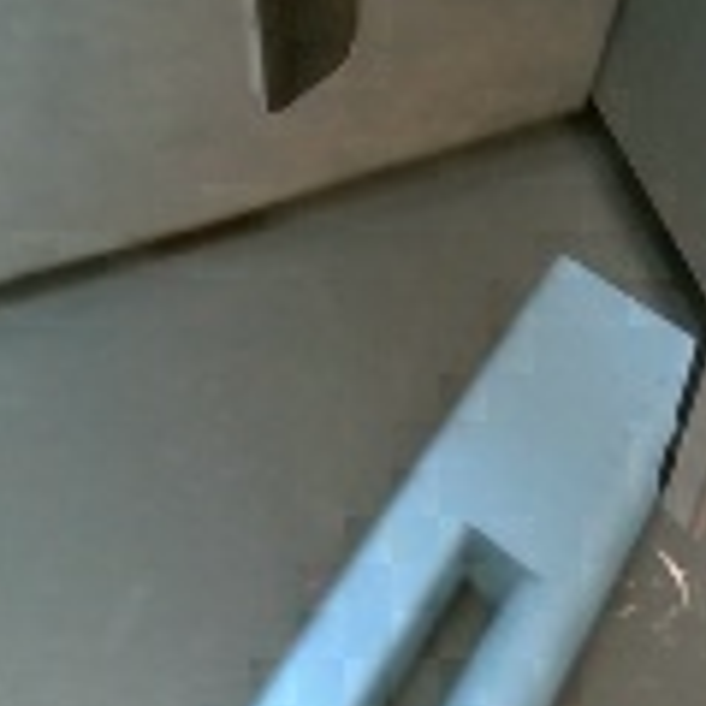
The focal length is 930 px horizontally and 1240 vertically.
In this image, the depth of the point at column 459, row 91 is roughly 0.310 m.
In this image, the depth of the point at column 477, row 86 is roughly 0.311 m.
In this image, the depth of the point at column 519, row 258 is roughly 0.296 m.
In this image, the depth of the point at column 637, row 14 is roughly 0.316 m.
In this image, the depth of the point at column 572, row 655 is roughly 0.213 m.
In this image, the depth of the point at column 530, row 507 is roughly 0.225 m.
